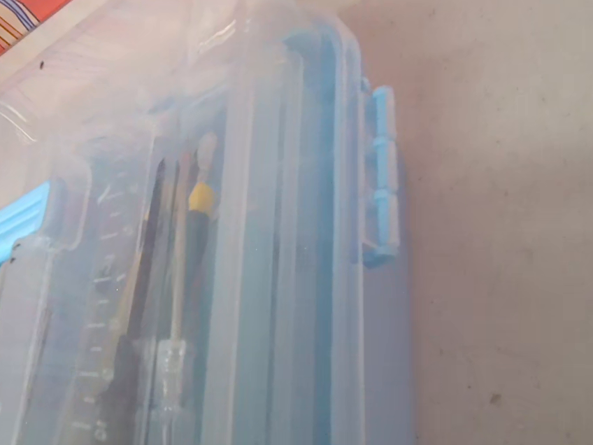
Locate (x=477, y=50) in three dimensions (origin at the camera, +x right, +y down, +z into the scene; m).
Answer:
(0.069, -0.066, 0.227)

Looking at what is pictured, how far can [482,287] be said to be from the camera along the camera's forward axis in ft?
0.632

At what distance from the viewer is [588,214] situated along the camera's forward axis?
18.7cm

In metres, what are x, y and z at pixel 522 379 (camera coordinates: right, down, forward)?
(0.068, 0.048, 0.177)

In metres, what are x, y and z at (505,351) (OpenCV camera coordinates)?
(0.065, 0.041, 0.182)

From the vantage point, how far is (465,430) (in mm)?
179

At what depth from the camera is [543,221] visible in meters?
0.192

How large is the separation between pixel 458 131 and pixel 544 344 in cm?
8.2

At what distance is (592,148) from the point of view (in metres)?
0.194

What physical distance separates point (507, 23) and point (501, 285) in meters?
0.102

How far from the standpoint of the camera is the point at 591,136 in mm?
196

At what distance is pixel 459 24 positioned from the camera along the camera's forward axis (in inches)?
9.28

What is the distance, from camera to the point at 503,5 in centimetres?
22.9

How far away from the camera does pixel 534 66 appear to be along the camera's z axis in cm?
21.3
